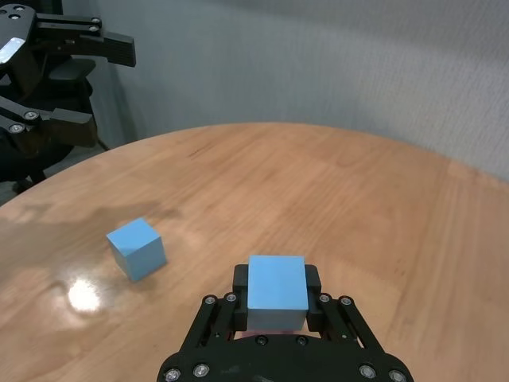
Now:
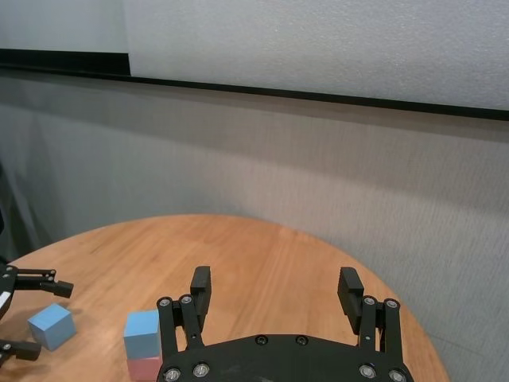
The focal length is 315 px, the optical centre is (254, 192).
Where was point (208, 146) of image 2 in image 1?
[356, 26]
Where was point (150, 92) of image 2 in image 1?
out of view
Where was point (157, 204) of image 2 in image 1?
[266, 110]
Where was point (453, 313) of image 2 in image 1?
out of view
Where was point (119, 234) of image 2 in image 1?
[224, 138]
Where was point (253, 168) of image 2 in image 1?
[426, 64]
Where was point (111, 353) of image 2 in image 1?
hidden
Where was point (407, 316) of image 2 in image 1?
out of view
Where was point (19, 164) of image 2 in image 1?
hidden
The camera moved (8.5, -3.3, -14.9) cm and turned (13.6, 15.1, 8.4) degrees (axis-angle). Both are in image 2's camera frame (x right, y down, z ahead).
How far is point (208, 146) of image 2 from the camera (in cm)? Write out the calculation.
In image 1: (356, 26)
Lens distortion: small
With the camera's turn undone = (356, 26) rotated by (-13.6, -15.1, -8.4) degrees = (248, 111)
Parallax in x = 248 − 208 = 40 px
Pixels from centre = 248 − 254 = -6 px
Depth = (focal length × move right − pixels from centre × move ahead) ÷ parallax = (315 × 8.5 − (-6) × (-14.9)) ÷ 40 = (2677.5 − 89.4) ÷ 40 = 2588.1 ÷ 40 = 64.7 cm
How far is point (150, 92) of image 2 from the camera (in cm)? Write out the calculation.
In image 1: out of view, so can't triangulate
Depth by eye ≈ 67.4 cm
